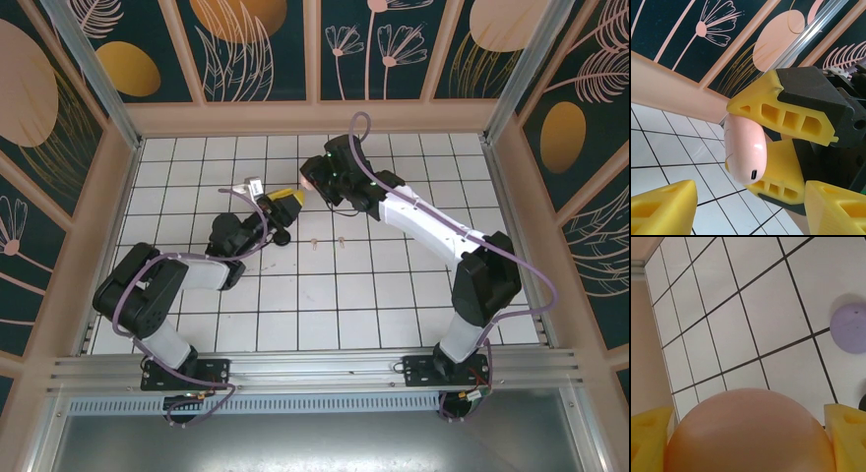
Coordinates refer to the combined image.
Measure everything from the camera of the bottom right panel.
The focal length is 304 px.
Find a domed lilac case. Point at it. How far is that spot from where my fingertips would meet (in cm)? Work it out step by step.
Where the fingertips would meet: pixel (749, 422), depth ≈ 9.3 cm
Domed lilac case: pixel (855, 328), depth ≈ 28.0 cm
Ahead = object depth - fingertip depth = 28.0 - 9.3 = 18.7 cm
Right of the fingertips ≈ 10.2 cm
Down from the fingertips ≈ -1.7 cm
Distance = √(ahead² + right² + down²) = √(18.7² + 10.2² + (-1.7)²) = 21.4 cm
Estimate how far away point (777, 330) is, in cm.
38.7
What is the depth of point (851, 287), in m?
0.302
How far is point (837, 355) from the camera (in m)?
0.319
